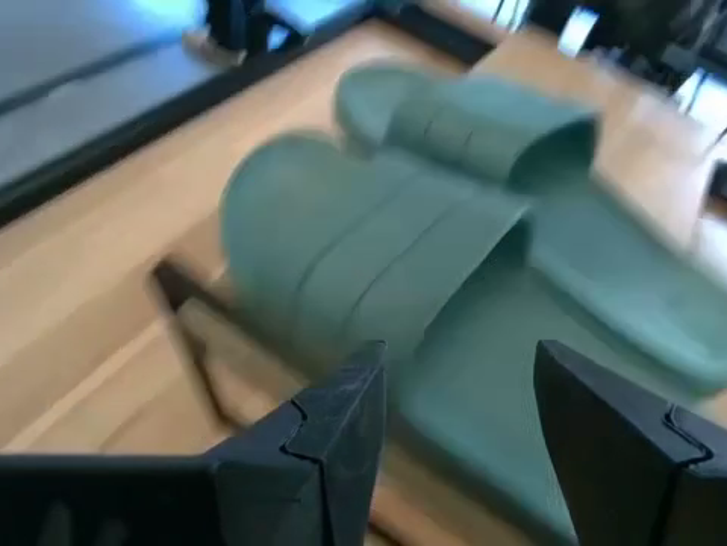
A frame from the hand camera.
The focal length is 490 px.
Query: Can you tell how far the point at 538,507 is from the camera, in centimeters? A rough figure will do. Digits only.
Result: 16
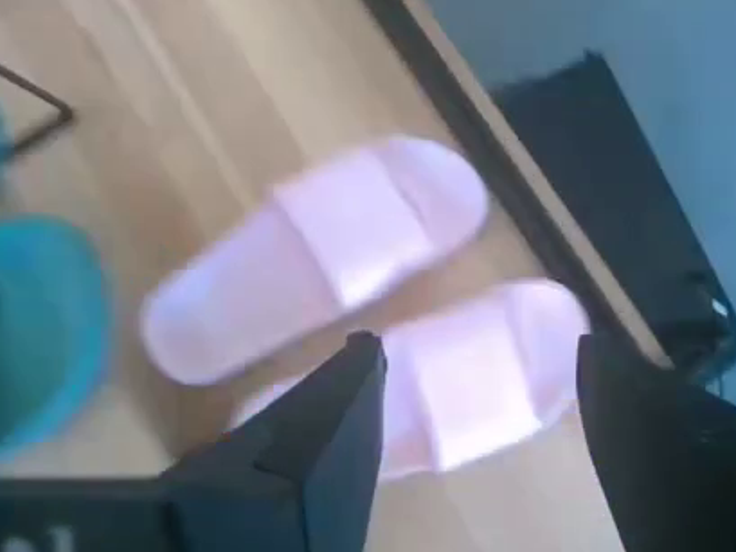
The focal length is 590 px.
Query: Can you tell how far the pink slides at 355,232 is from the camera, in centimeters? A rough figure will do. Digits only.
Result: 40
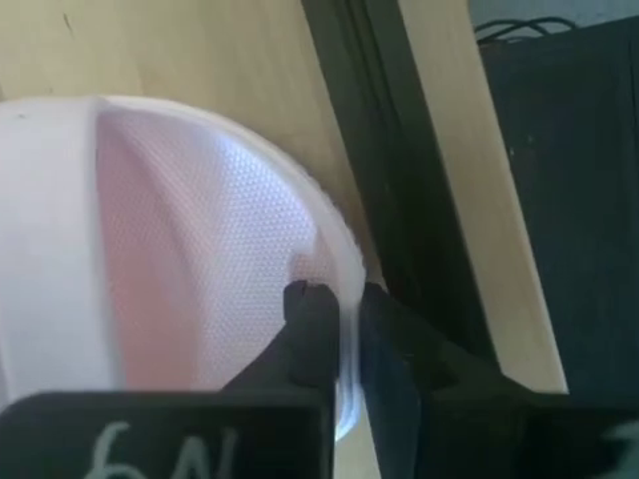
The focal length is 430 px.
Query: Can you tell how far the point at 333,159 is from the camera, in centimeters? A rough figure will do. Digits only.
Result: 12
